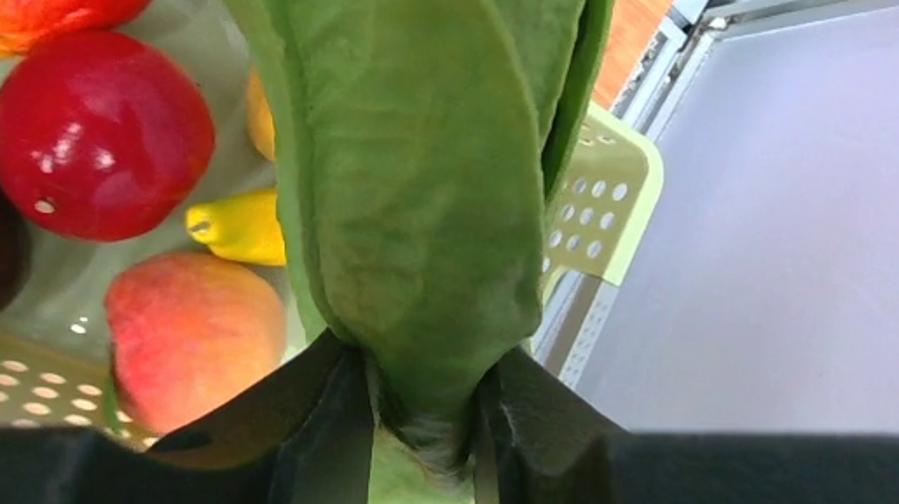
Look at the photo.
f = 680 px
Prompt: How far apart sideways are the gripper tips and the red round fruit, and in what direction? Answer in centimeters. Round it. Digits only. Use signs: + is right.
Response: -12

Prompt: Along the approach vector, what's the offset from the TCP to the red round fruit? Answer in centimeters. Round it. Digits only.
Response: 9

